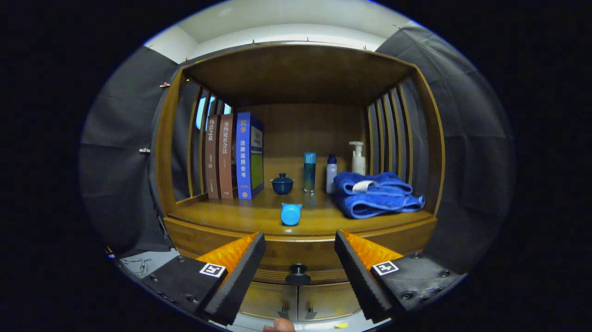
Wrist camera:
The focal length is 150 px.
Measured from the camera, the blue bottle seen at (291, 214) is 235 millimetres away.
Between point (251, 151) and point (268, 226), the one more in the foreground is point (268, 226).
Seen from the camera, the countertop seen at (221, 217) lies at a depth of 251 millimetres.
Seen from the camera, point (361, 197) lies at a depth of 251 millimetres.
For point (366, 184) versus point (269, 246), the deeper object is point (366, 184).
